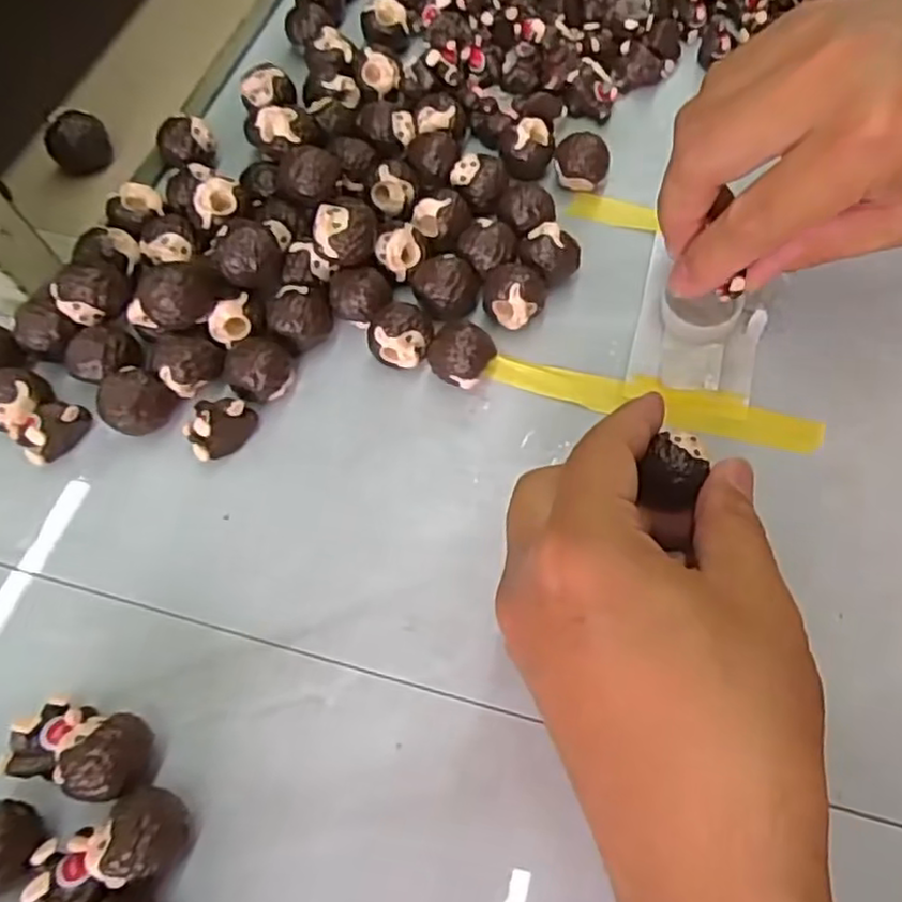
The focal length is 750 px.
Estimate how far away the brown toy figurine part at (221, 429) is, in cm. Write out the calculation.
Edge pixels: (184, 428), (257, 428)
Real span ~ 2.8 cm
Apparent span = 257 - 184 = 73 px
Distance from the camera = focal length * real span / apparent span = 750 * 2.8 / 73 = 28.8 cm
